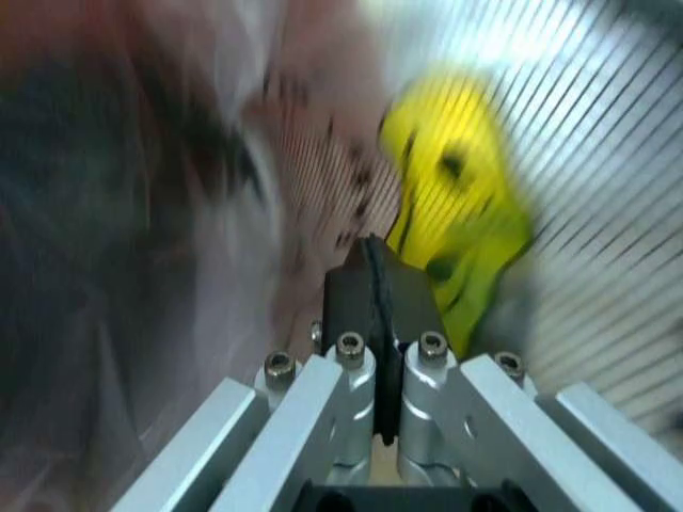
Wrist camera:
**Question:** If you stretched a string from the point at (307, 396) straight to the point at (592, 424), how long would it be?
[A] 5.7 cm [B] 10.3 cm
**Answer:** A

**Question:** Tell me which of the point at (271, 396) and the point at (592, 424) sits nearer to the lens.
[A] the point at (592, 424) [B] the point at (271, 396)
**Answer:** A

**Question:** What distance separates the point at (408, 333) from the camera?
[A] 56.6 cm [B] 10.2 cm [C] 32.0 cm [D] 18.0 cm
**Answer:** B

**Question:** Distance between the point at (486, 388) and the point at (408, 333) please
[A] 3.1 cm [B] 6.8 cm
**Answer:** A

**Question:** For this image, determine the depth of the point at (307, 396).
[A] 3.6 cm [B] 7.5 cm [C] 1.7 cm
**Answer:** B

